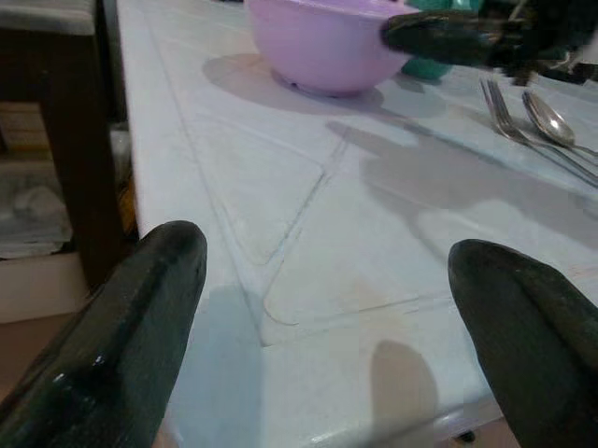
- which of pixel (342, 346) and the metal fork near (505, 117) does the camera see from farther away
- the metal fork near (505, 117)
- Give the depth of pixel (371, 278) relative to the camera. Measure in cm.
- 14.6 centimeters
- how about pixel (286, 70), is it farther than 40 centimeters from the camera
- no
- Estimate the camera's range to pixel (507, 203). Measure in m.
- 0.213 meters
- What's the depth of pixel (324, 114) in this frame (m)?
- 0.261 meters
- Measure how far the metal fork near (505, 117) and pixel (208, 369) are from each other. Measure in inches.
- 13.0 inches
